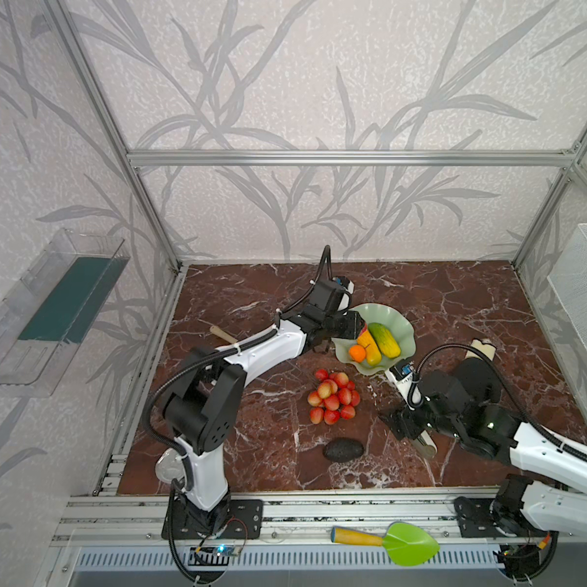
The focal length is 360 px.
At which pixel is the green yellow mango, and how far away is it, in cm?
(388, 346), 97.8 cm
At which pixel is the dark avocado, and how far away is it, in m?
(339, 449), 0.801 m
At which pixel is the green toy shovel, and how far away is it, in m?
(406, 544), 0.725 m
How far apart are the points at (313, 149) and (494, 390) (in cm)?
79.3
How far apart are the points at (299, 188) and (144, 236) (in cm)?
49.3
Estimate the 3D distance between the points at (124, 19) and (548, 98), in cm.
96.8
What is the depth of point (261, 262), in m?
1.25
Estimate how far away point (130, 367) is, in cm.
102.4
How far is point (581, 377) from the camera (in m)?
0.99
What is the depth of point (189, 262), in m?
1.27
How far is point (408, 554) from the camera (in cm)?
72.0
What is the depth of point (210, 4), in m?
0.73
